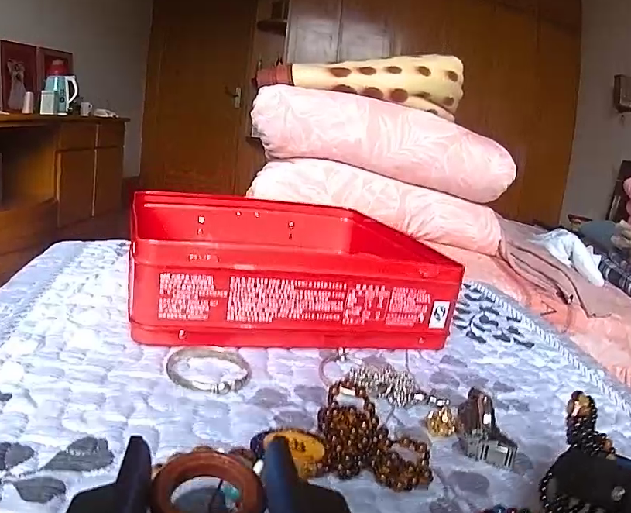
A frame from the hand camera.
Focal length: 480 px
Comparing how far the white quilted bed seen at (x=49, y=370) and pixel (x=413, y=170) are from the camera, the farther is pixel (x=413, y=170).
Comparing how far the red open box seen at (x=295, y=288) and pixel (x=467, y=286) are from the camera, the farther is pixel (x=467, y=286).
Comparing how far pixel (x=26, y=255) and the watch seen at (x=484, y=428) are from the camera, the farther is pixel (x=26, y=255).
